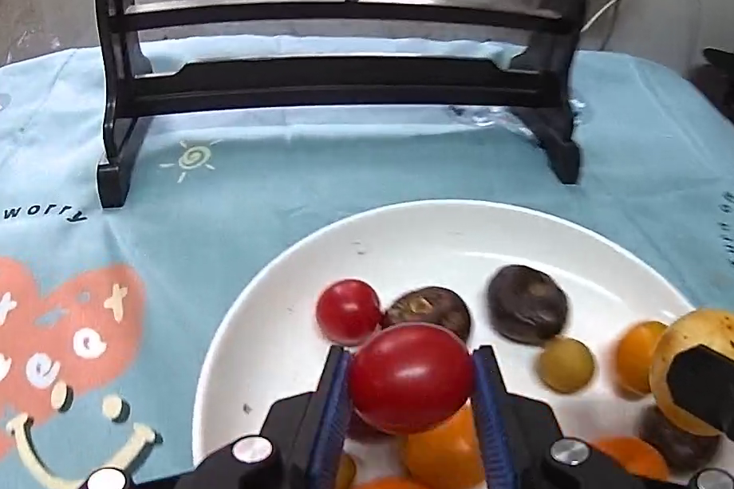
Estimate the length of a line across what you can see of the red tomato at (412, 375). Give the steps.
Physical span ≈ 2.7 cm
Edges: (412, 323), (412, 434)
Apparent span = 434 − 323 = 111 px
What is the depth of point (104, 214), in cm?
27.6
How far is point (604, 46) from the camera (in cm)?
103.8
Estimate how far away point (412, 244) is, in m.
0.274
